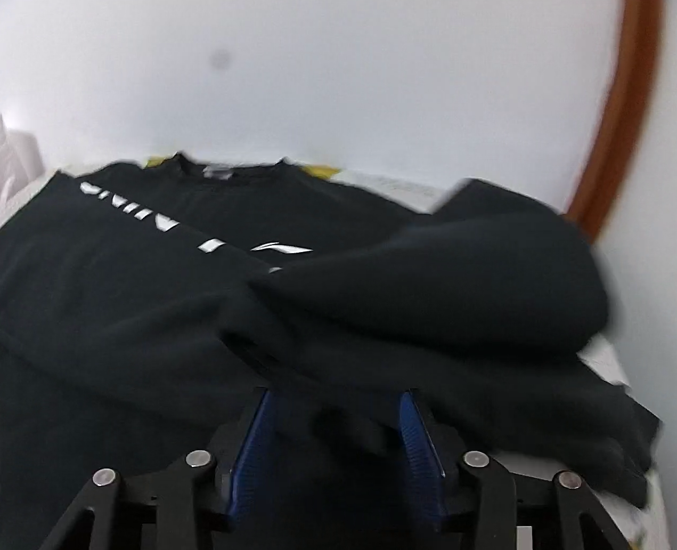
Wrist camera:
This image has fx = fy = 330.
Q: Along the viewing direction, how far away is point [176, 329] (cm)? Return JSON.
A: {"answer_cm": 18.3}
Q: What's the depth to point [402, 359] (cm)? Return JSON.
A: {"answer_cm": 14.3}
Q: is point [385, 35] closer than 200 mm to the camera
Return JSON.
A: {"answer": false}
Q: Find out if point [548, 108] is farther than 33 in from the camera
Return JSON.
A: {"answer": false}
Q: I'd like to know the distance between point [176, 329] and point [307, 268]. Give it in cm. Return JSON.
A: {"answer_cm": 9.9}
